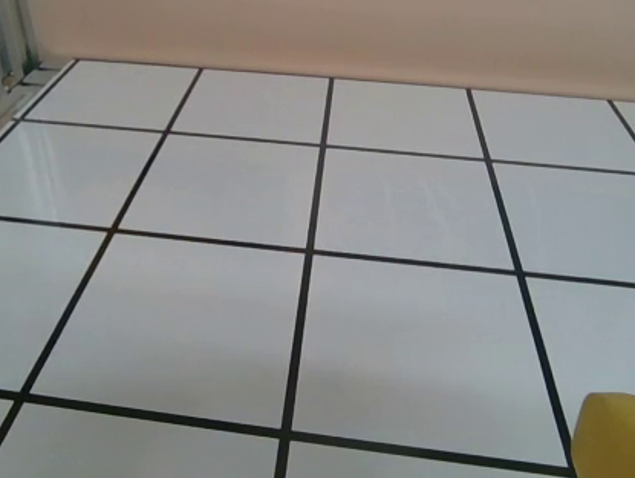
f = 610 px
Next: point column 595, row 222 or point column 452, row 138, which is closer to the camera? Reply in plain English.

It's point column 595, row 222.

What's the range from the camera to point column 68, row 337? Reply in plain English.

Looks like 24.4 cm.

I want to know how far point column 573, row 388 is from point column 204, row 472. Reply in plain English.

Roughly 14.4 cm.

